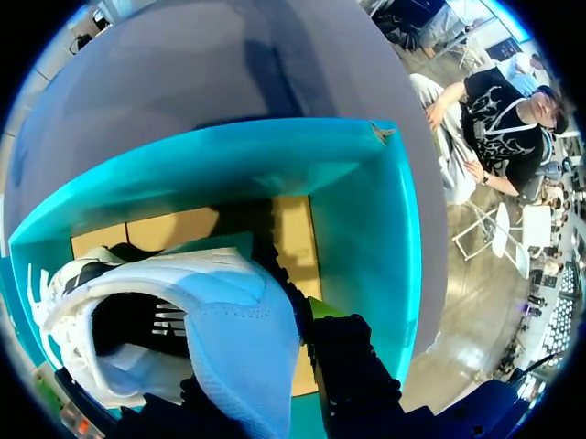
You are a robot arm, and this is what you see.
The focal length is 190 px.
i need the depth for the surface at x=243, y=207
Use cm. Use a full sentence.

The camera sees the surface at x=243, y=207 at a depth of 18.8 centimetres.

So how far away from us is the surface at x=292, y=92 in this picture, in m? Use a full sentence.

The depth of the surface at x=292, y=92 is 0.197 metres.

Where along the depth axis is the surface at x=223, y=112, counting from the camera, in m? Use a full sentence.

The depth of the surface at x=223, y=112 is 0.185 metres.

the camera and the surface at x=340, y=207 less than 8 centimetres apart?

Nope.

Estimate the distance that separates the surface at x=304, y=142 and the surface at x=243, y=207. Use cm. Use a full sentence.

The straight-line distance between the surface at x=304, y=142 and the surface at x=243, y=207 is 13.7 centimetres.

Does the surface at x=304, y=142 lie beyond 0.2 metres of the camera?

Nope.

